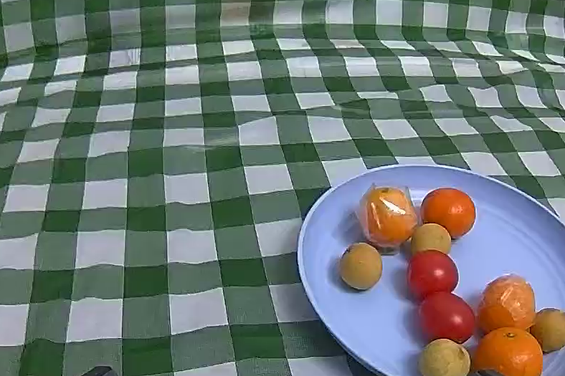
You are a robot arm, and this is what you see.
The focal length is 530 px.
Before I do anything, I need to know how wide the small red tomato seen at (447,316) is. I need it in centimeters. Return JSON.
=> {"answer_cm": 3.2}
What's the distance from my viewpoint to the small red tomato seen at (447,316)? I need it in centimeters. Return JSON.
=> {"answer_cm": 28.8}
